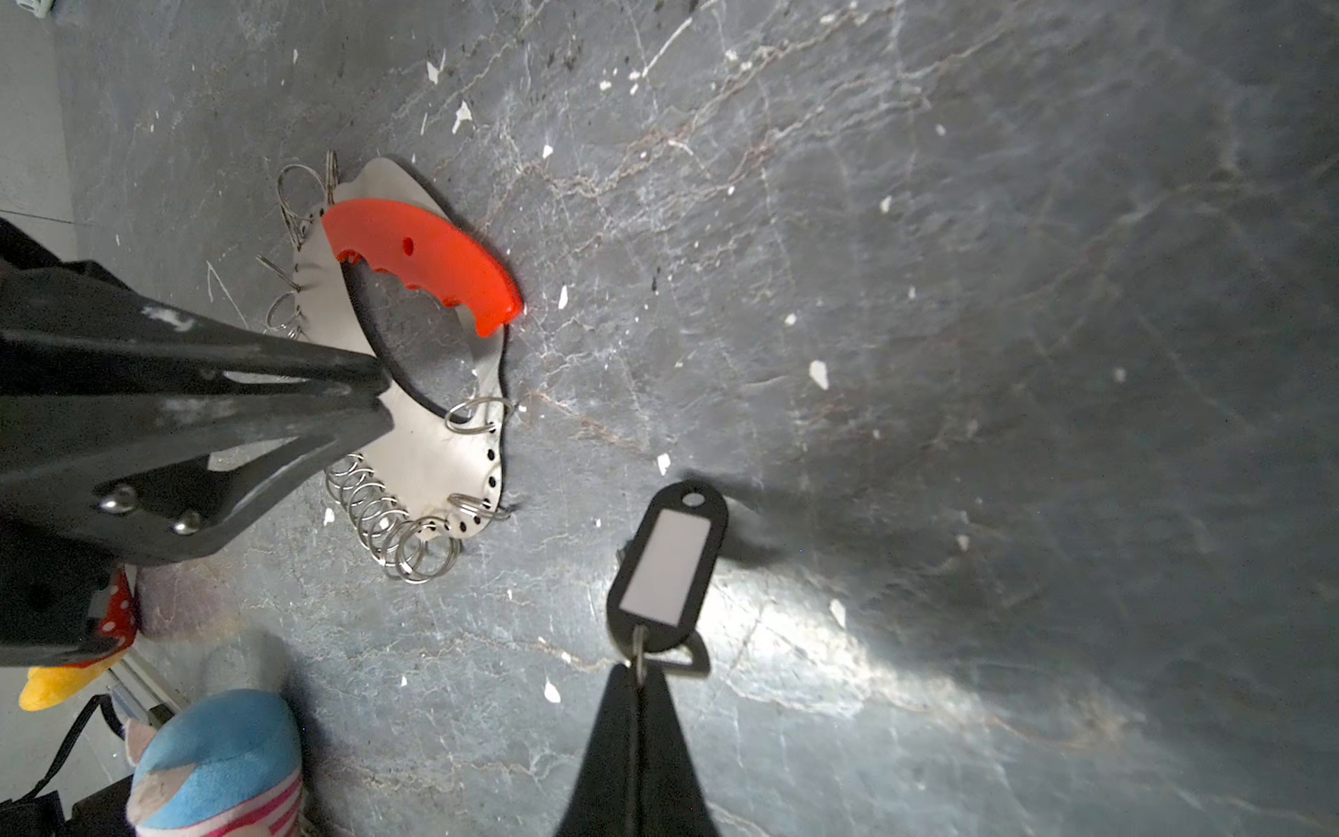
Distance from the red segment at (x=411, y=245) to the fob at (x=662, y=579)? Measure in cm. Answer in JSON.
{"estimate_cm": 16.0}
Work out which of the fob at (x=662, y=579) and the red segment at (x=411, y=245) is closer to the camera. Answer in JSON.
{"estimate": "fob"}
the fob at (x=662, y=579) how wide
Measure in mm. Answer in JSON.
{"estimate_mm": 21}
